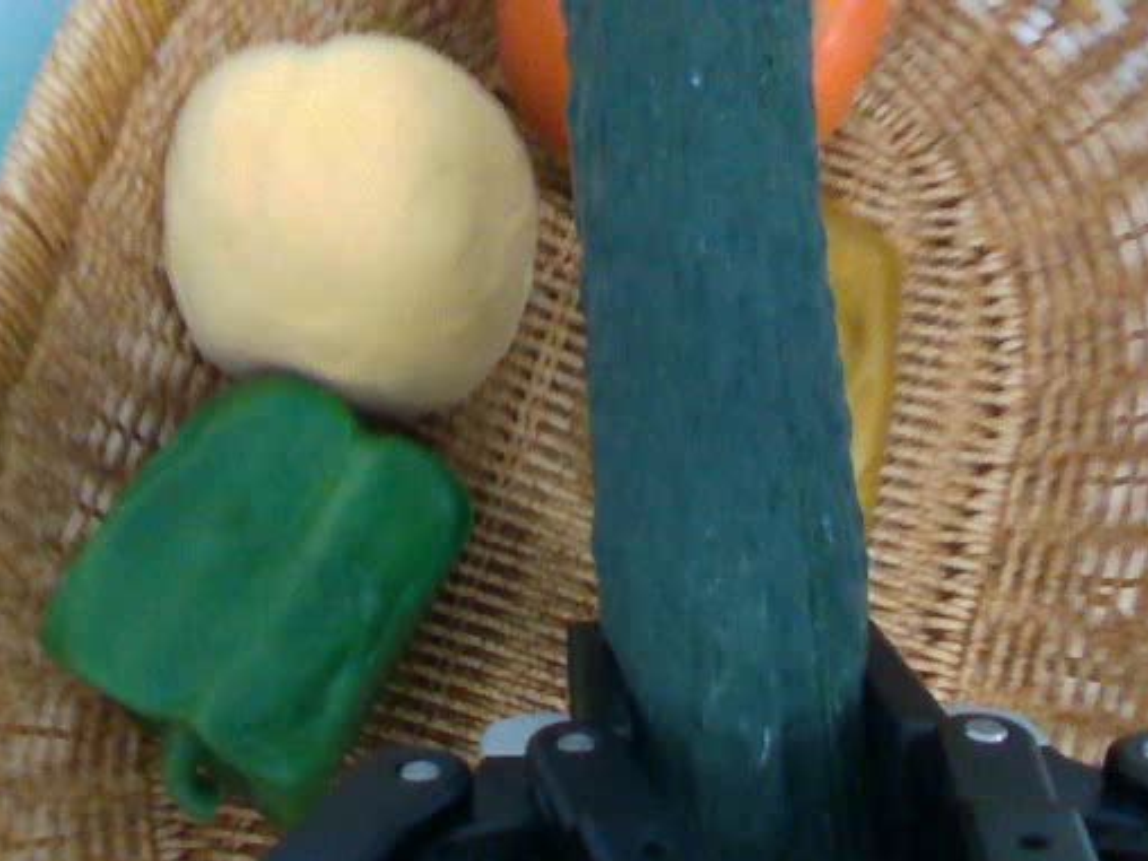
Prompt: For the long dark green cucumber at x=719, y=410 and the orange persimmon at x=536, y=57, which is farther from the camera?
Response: It's the orange persimmon.

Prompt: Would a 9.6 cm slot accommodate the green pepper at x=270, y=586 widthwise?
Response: yes

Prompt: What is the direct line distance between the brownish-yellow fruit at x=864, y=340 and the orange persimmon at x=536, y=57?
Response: roughly 9.1 cm

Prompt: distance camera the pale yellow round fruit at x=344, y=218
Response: The pale yellow round fruit at x=344, y=218 sits about 26.5 cm away.

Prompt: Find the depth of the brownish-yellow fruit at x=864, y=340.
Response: Depth: 27.5 cm.

